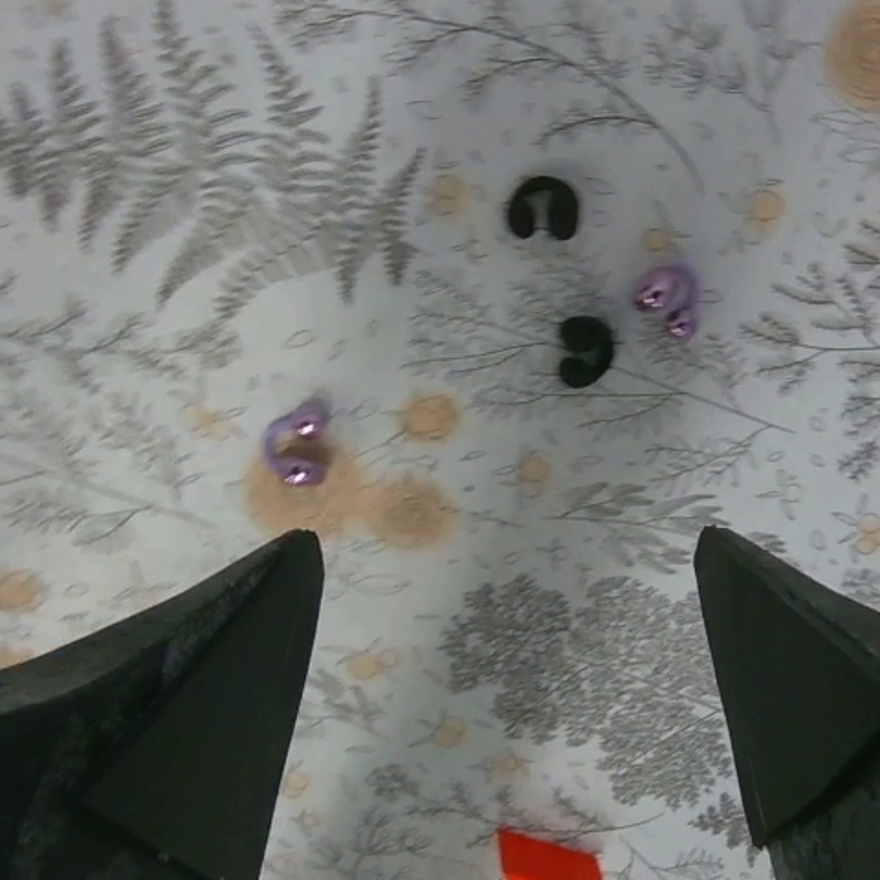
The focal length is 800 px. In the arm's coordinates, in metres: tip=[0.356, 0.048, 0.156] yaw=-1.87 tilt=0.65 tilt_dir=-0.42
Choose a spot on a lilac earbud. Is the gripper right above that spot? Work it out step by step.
Lilac earbud: at (668, 285)
Spot straight below the gripper: (474, 404)
Error right in the picture ≈ 0.071 m
Error up in the picture ≈ 0.044 m
Picture right, in the arm's axes = (cos(yaw), sin(yaw)) = (cos(-1.87), sin(-1.87)) = (-0.295, -0.956)
Picture up, in the arm's axes = (-sin(yaw), cos(yaw)) = (0.956, -0.295)
Move = error right * picture right + error up * picture up = 0.071 * (-0.295, -0.956) + 0.044 * (0.956, -0.295) = (0.021, -0.081) m
New position = tip + move = (0.356, 0.048) + (0.021, -0.081) = (0.377, -0.033) m
Length of the move = sqrt(0.021^2 + (-0.081)^2) = 0.084 m
Lined up (within 0.02 m)? 0.084 >= 0.02, so no
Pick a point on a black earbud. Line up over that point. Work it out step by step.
Black earbud: at (545, 197)
Spot straight below the gripper: (474, 404)
Error right in the picture ≈ 0.026 m
Error up in the picture ≈ 0.074 m
Picture right, in the arm's axes = (cos(yaw), sin(yaw)) = (cos(-1.87), sin(-1.87)) = (-0.295, -0.956)
Picture up, in the arm's axes = (-sin(yaw), cos(yaw)) = (0.956, -0.295)
Move = error right * picture right + error up * picture up = 0.026 * (-0.295, -0.956) + 0.074 * (0.956, -0.295) = (0.063, -0.047) m
New position = tip + move = (0.356, 0.048) + (0.063, -0.047) = (0.419, 0.001) m
Length of the move = sqrt(0.063^2 + (-0.047)^2) = 0.079 m
Lined up to begin with (within 0.02 m)? 0.079 >= 0.02, so no
